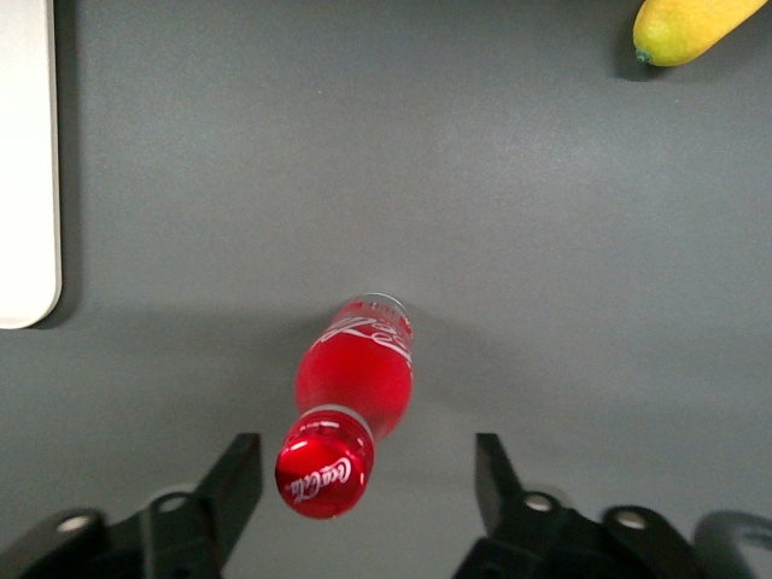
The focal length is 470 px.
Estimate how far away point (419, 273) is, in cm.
30.9
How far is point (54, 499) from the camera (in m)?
0.336
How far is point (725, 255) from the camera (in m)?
0.305
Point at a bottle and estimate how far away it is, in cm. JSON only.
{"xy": [355, 373], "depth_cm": 17.4}
